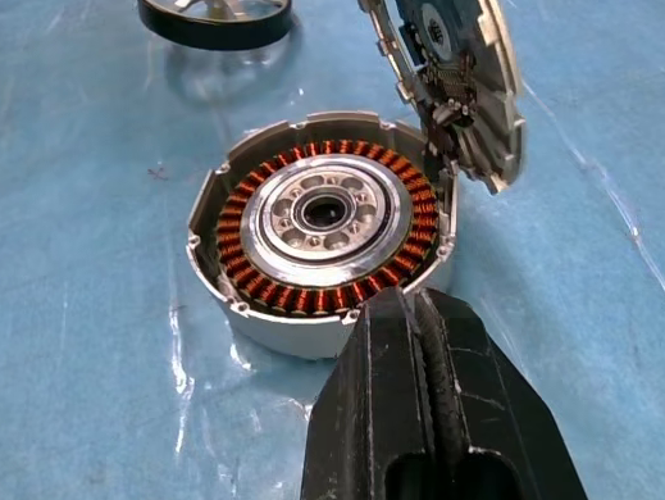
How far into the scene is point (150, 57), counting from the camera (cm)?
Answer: It's roughly 31.2 cm from the lens.
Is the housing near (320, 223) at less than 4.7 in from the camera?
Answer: no
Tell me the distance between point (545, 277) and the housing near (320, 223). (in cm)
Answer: Approximately 8.3 cm.
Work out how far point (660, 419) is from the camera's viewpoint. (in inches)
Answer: Roughly 5.8 in.
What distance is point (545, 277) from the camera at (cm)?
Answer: Roughly 18.1 cm.
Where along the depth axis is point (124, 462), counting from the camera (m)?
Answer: Looks like 0.166 m.
